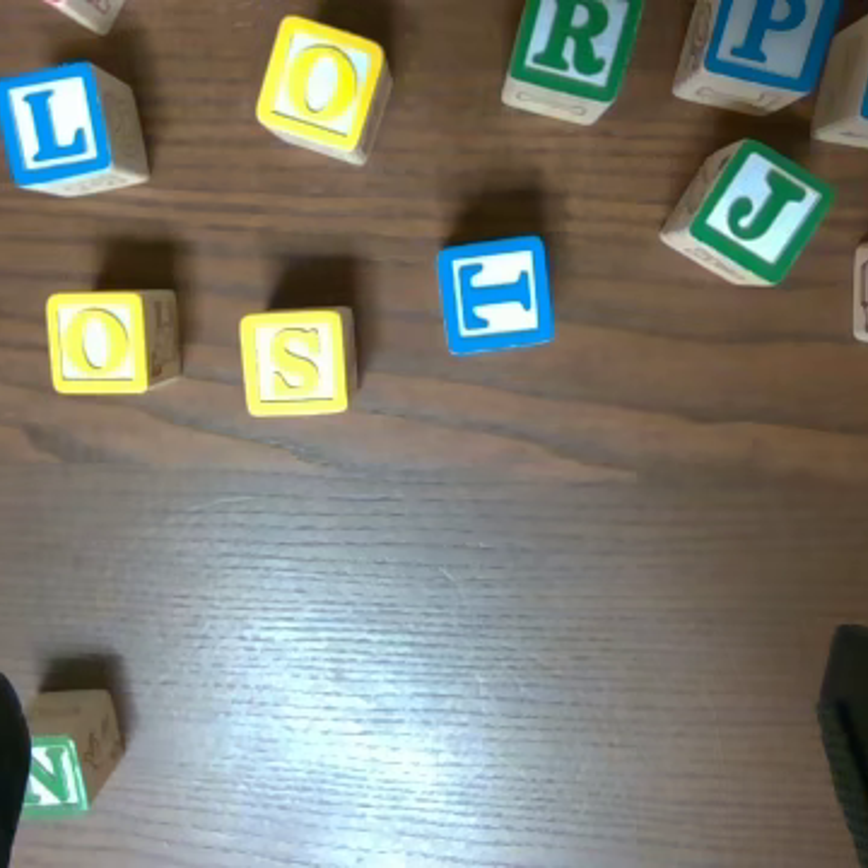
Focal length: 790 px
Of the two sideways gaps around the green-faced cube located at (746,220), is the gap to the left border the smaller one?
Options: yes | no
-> no
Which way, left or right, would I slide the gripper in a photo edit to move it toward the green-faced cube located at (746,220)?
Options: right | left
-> right
